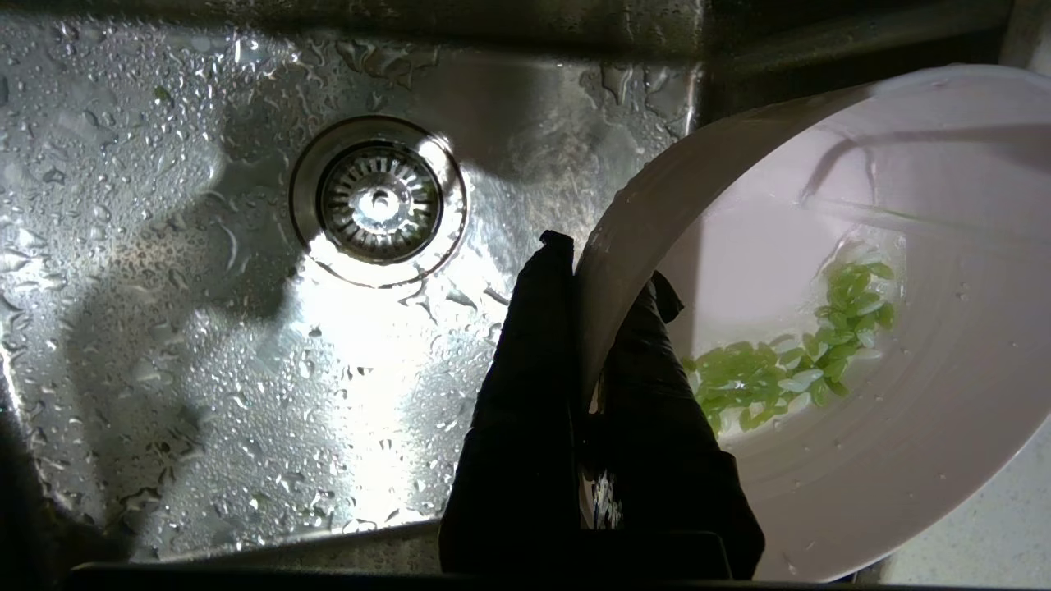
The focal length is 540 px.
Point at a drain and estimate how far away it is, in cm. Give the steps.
Position in the image: (378, 198)
Endpoints: (292, 217), (463, 185)
Span in pixels = √((463 − 292)² + (217 − 185)²) = 174 px
Physical span ≈ 12.2 cm
Depth = focal length × physical span ÷ span in pixels = 540 × 12.2 ÷ 174 = 37.9 cm
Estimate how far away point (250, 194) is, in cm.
36.0
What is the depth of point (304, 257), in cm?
38.0
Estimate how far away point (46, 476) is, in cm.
37.3
